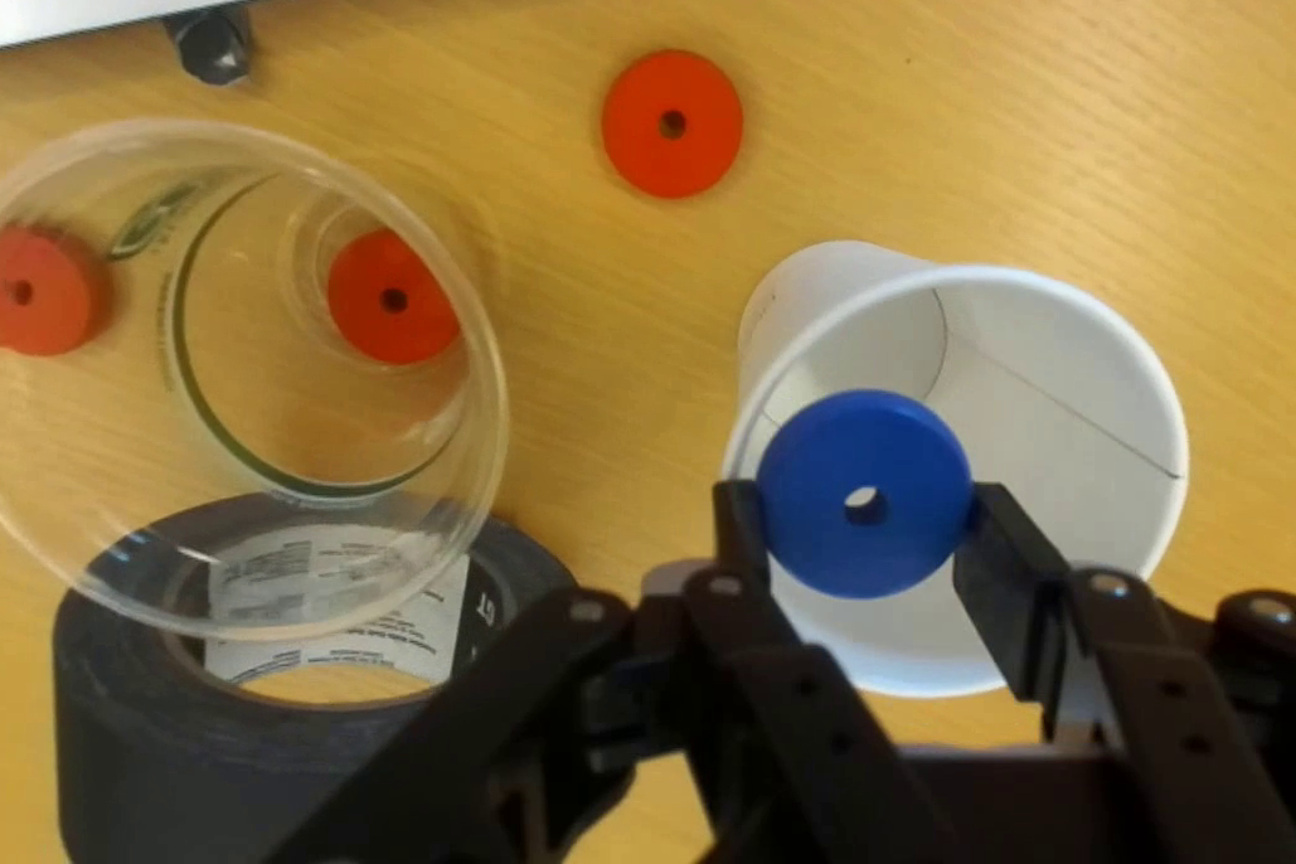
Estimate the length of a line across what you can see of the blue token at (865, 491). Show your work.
Physical size ≈ 3.8 cm
Opposite edges: (851, 392), (881, 596)
Size in pixels = sqrt((881 - 851)^2 + (596 - 392)^2) = 206 px
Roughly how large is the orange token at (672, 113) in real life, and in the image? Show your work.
Physical size ≈ 3.7 cm
Opposite edges: (672, 51), (672, 198)
Size in pixels = 198 - 51 = 147 px
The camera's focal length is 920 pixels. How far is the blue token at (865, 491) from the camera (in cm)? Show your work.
Distance = focal length * physical size / size in pixels = 920 * 3.8 / 206 = 17.0 cm
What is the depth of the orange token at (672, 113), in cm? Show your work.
Distance = focal length * physical size / size in pixels = 920 * 3.7 / 147 = 23.2 cm
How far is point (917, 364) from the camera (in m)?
0.271
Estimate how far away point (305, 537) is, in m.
0.255
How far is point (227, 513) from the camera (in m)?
0.249
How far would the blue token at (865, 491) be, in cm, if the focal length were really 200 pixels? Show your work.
Distance = focal length * physical size / size in pixels = 200 * 3.8 / 206 = 3.7 cm
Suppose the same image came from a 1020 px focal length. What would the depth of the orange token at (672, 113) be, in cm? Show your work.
Distance = focal length * physical size / size in pixels = 1020 * 3.7 / 147 = 25.7 cm
